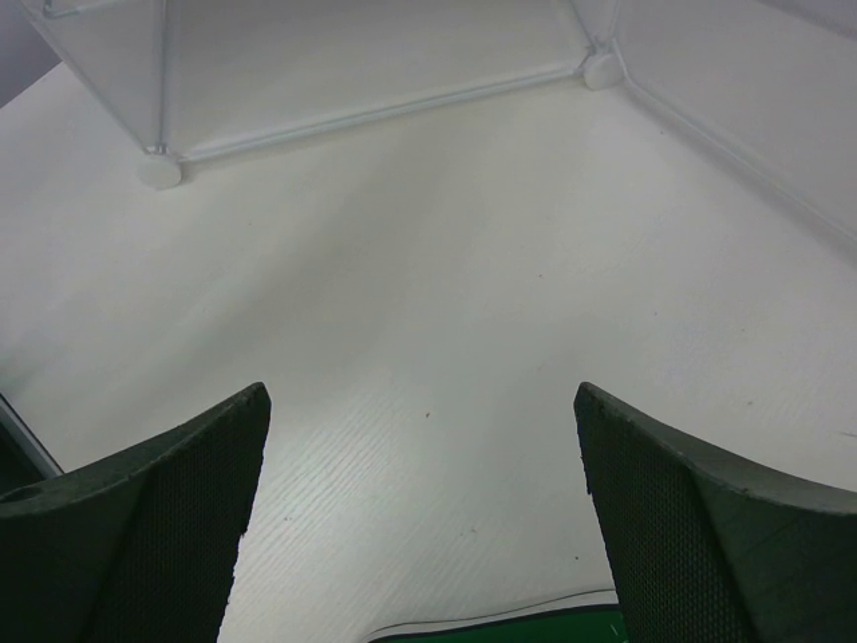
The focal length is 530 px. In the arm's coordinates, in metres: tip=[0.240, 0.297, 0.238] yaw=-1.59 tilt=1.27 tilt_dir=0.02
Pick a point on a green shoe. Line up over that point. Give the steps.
Green shoe: pixel (587, 616)
Spot straight below the gripper: (454, 481)
Offset right in the image: about 0.076 m
Offset up in the image: about -0.079 m
Image right, in the arm's axes = (cos(yaw), sin(yaw)) = (cos(-1.59), sin(-1.59)) = (-0.019, -1.000)
Image up, in the arm's axes = (-sin(yaw), cos(yaw)) = (1.000, -0.019)
Move = offset right * image right + offset up * image up = 0.076 * (-0.019, -1.000) + (-0.079) * (1.000, -0.019) = (-0.080, -0.074) m
Target = tip + move = (0.240, 0.297) + (-0.080, -0.074) = (0.160, 0.223) m
Length of the move = sqrt((-0.080)^2 + (-0.074)^2) = 0.109 m
Lined up before the move (within 0.02 m)? 0.109 >= 0.02, so no
